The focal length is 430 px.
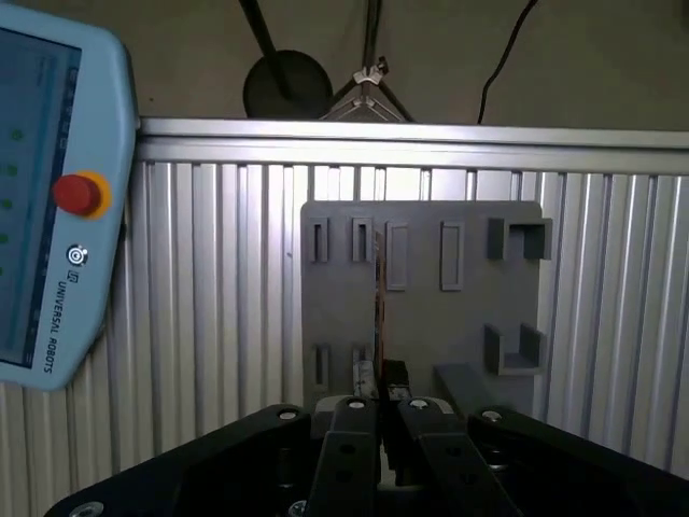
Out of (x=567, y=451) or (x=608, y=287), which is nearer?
(x=567, y=451)

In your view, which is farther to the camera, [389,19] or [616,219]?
[389,19]

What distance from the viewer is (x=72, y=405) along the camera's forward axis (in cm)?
39.1

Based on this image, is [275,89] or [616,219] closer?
[616,219]

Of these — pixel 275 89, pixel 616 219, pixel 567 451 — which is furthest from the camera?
pixel 275 89

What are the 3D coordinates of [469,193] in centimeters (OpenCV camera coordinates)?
(10.9, -6.1, 37.0)

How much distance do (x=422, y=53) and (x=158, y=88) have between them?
698 millimetres

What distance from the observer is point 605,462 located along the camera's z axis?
0.091m

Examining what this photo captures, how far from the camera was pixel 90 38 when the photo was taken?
12.34 inches

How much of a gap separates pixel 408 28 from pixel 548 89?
15.73 inches

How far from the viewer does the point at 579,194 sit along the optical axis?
36.9cm

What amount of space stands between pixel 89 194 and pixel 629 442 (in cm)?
50.8

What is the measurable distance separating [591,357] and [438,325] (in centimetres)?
14.6

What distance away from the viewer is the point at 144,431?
1.279 ft

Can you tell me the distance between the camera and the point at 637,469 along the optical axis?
0.283 ft

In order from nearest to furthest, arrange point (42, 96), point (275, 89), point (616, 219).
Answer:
point (42, 96)
point (616, 219)
point (275, 89)

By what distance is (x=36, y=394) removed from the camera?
0.388 meters

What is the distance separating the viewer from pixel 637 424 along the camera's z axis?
389 mm

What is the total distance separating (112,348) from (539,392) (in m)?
0.393

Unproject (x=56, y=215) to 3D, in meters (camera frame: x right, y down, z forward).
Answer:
(-0.227, -0.037, 0.332)

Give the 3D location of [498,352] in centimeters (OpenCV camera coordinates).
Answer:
(12.4, 7.2, 34.1)

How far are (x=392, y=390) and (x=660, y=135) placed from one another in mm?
375

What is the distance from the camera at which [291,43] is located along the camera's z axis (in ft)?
3.637
